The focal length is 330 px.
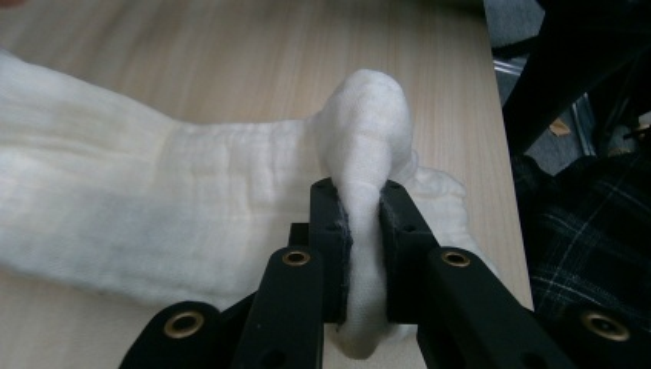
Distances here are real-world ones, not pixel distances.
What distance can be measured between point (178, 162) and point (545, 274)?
266 millimetres

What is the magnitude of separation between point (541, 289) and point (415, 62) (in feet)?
0.63

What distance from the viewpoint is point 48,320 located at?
0.410 feet

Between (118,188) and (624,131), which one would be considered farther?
(624,131)

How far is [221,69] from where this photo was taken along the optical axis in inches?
7.46

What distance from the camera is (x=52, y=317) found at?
12.6 centimetres

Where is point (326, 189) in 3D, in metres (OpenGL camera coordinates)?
(0.000, -0.002, -0.101)

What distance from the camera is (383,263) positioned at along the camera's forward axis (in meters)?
0.09

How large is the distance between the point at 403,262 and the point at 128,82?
0.567 ft

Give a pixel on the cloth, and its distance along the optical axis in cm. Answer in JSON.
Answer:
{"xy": [115, 223], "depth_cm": 12.6}

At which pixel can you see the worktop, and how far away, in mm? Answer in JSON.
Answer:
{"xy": [231, 53], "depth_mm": 196}

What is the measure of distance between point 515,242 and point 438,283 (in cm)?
13.6

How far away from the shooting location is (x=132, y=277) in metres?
0.11

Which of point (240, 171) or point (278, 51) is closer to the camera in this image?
point (240, 171)

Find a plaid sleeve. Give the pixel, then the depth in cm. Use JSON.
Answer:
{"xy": [584, 237], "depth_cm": 25.3}

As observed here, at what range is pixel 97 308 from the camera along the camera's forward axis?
0.13 meters

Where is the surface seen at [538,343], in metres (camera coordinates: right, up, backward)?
(0.031, -0.023, -0.049)

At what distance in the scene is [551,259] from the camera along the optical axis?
0.835 ft

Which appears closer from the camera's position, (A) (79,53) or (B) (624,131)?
(A) (79,53)

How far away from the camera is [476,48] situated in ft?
0.78
